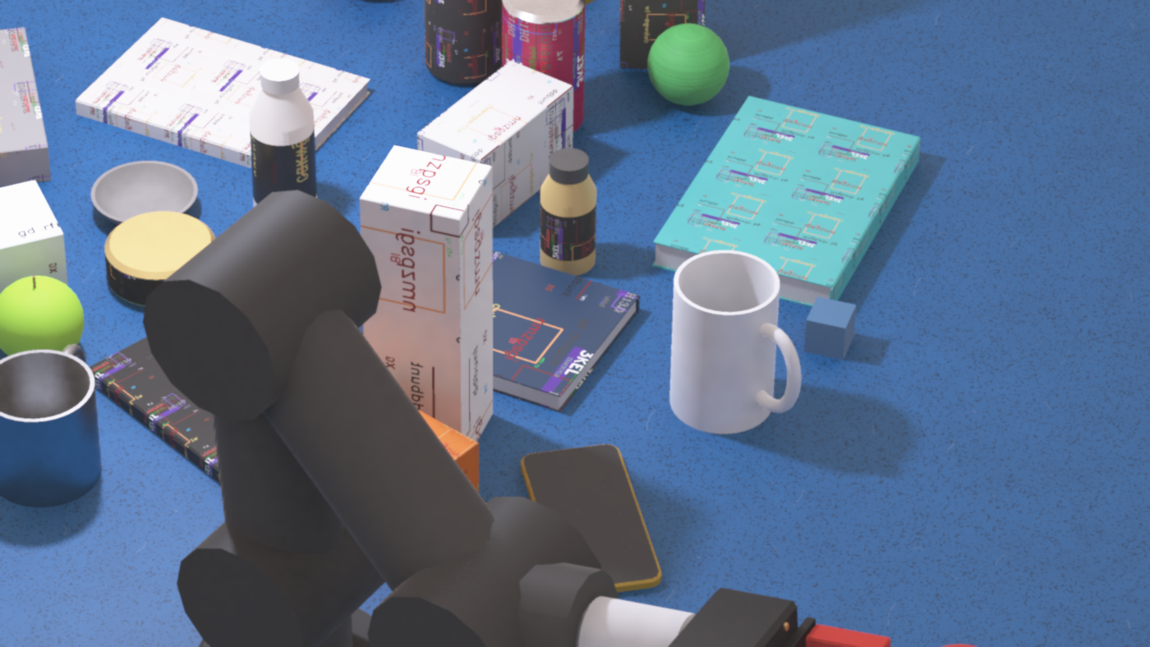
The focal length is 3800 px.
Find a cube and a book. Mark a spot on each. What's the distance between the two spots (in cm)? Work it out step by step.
Cube: pixel (830, 328), depth ≈ 283.4 cm
Book: pixel (792, 196), depth ≈ 297.0 cm
Difference in the image plane ≈ 10.5 cm
Depth difference = 297.0 - 283.4 = 13.6 cm
Distance = √(difference in the image plane² + depth difference²) = √(10.5² + 13.6²) = 17.2 cm
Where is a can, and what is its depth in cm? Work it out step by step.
Pixel: (151, 251)
Opposite edges: (110, 286), (184, 214)
Size in the image = √((184 - 110)² + (286 - 214)²) = 103 px
True size ≈ 8.3 cm
Depth = focal length · true size / size in the image = 3800 · 8.3 / 103 = 306.2 cm
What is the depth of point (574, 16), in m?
3.00
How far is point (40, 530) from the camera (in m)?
2.69
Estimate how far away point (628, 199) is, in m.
3.00
